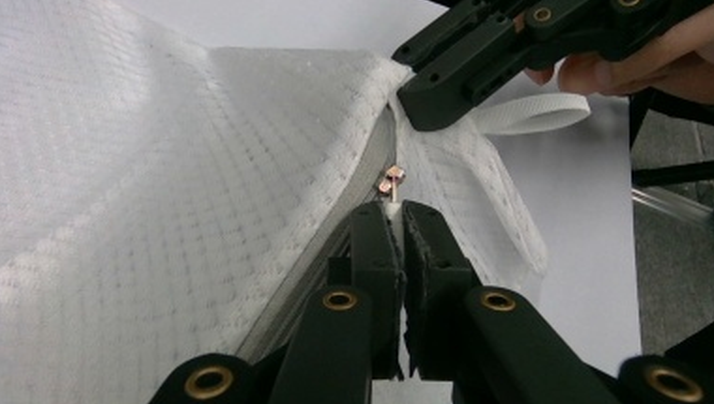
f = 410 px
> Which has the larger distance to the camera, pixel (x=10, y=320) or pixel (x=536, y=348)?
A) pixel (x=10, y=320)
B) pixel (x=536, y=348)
A
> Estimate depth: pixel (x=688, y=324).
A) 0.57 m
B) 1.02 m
B
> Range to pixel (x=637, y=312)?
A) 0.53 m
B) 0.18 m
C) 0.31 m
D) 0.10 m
B
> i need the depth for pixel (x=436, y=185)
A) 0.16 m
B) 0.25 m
A
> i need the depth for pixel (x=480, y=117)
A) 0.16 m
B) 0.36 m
A
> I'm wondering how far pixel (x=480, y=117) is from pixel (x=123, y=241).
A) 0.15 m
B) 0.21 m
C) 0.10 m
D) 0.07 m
A
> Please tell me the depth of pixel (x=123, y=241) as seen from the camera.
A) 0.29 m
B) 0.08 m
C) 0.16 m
C
